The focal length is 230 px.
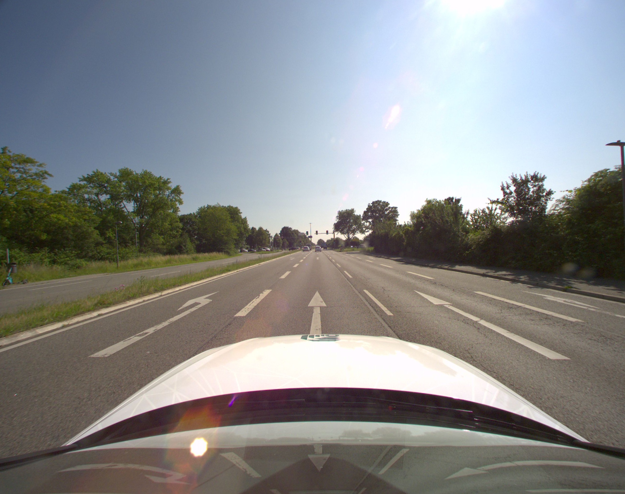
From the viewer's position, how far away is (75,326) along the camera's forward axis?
15.0 ft

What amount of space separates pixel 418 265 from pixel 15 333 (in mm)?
20314

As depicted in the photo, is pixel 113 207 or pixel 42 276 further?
pixel 113 207

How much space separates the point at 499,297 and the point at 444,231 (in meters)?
15.0

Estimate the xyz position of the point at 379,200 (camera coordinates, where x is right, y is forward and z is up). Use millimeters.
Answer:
(14955, 55987, 10733)

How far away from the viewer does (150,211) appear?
51245 millimetres

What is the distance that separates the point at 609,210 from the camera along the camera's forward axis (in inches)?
381

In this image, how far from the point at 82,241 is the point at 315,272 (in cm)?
3831

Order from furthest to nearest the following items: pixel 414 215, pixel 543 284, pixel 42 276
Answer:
pixel 414 215, pixel 42 276, pixel 543 284

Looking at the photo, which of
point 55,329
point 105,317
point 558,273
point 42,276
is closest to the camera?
point 55,329

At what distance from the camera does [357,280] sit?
404 inches

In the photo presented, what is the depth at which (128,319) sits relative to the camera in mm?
5050

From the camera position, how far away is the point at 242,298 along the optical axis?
23.0 feet

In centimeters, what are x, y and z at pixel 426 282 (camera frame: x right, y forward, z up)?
(452, 964, -151)

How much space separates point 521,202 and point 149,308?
17.6 m

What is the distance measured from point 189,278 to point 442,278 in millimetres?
11552

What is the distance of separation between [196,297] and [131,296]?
71.6 inches

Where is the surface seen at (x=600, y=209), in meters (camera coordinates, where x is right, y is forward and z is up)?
(12.28, 10.14, 1.57)

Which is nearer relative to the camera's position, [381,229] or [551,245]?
[551,245]

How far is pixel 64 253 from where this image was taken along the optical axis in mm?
27528

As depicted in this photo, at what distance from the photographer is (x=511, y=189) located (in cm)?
1427

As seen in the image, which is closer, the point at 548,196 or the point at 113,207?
the point at 548,196

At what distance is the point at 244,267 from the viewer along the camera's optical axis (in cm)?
1693
